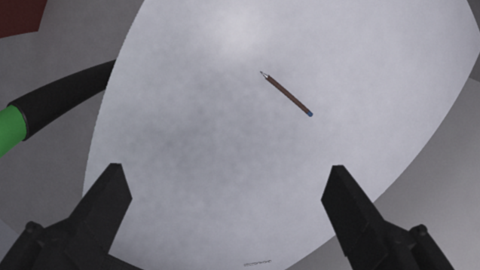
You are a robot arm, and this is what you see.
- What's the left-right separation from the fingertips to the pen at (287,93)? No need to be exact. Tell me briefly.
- 8 centimetres right, roughly.
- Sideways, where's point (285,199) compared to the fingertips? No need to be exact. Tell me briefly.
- Around 11 centimetres right.
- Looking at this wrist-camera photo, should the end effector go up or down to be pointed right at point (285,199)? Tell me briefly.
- Down, toward point (285,199).
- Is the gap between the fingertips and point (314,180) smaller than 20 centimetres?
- No
